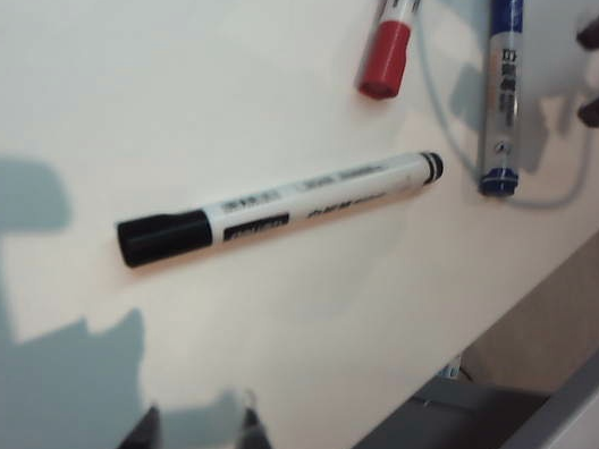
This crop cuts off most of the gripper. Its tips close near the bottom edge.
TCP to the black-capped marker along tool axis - 10.9 cm
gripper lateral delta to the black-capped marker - right by 1.8 cm
